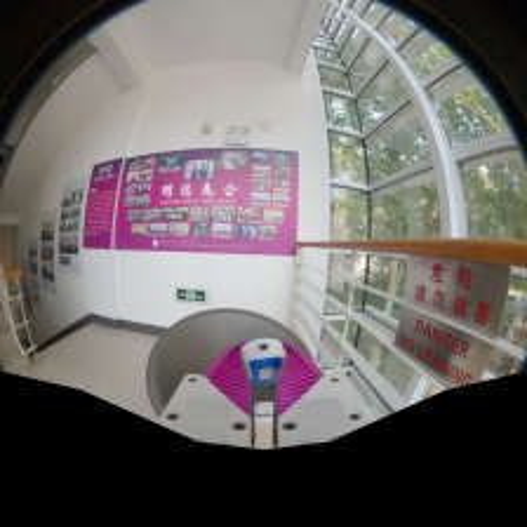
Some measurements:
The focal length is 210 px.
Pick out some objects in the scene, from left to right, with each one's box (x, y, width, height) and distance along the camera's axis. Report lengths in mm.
1. purple wall poster: [82, 158, 40, 91]; 1965 mm
2. photo poster: [115, 148, 184, 108]; 2131 mm
3. green exit sign: [176, 289, 29, 12]; 2192 mm
4. white metal railing: [292, 247, 233, 165]; 1406 mm

